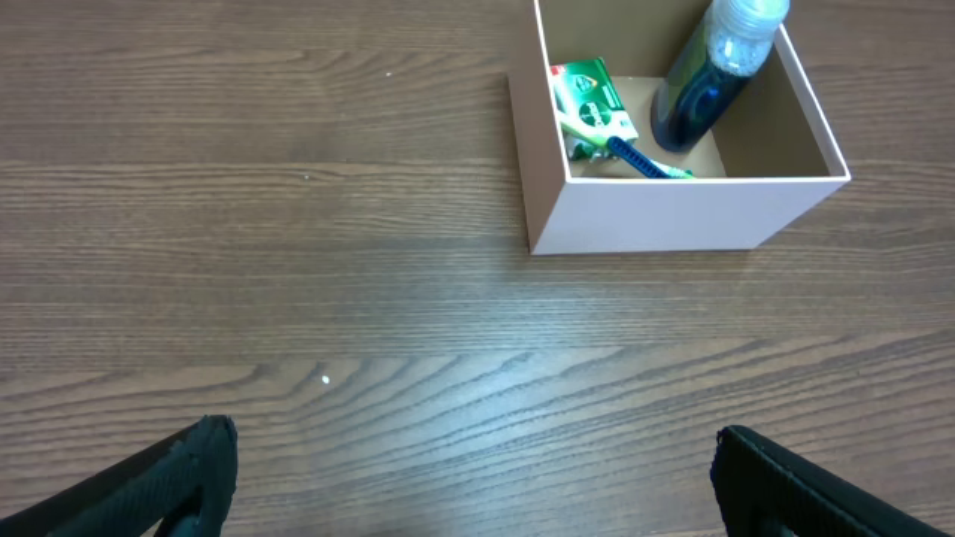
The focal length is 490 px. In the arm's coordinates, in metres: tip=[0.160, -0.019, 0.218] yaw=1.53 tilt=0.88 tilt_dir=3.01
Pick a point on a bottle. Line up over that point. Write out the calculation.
Bottle: pixel (727, 49)
Spot straight below the gripper: (435, 471)
Error right in the image ≈ 0.186 m
Error up in the image ≈ 0.272 m
Image right, in the arm's axes = (cos(yaw), sin(yaw)) = (cos(1.53), sin(1.53)) = (0.041, 0.999)
Image up, in the arm's axes = (-sin(yaw), cos(yaw)) = (-0.999, 0.041)
Move = error right × image right + error up × image up = 0.186 × (0.041, 0.999) + 0.272 × (-0.999, 0.041) = (-0.264, 0.197) m
Target = tip + move = (0.160, -0.019) + (-0.264, 0.197) = (-0.104, 0.178) m
Distance to move = √((-0.264)² + 0.197²) = 0.329 m
Already lined up (within 0.02 m)? 0.329 ≥ 0.02, so no
